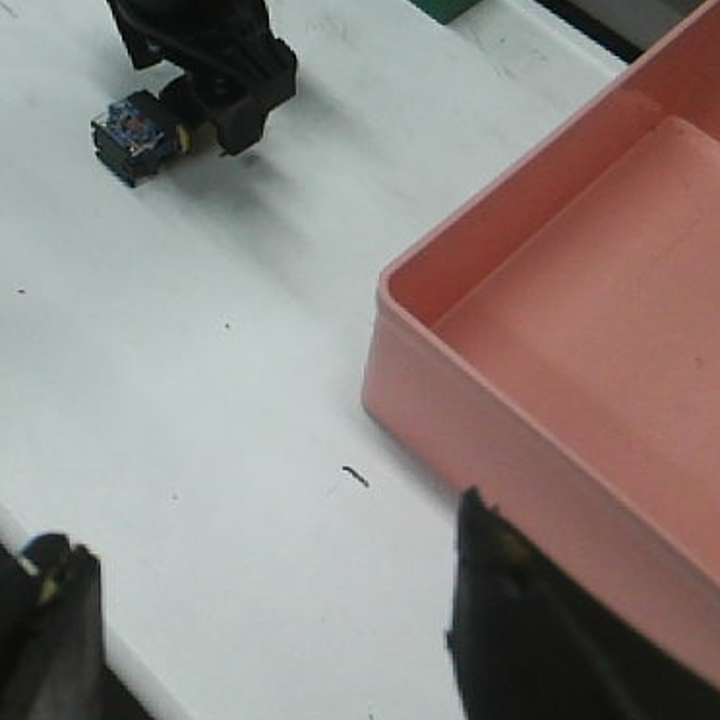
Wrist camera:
> need to line the fingers up with the pink bin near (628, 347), which way, left or right? Return JSON.
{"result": "right"}
> Where along the depth axis is the pink bin, counting from the camera, in millimetres? Return JSON.
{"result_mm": 500}
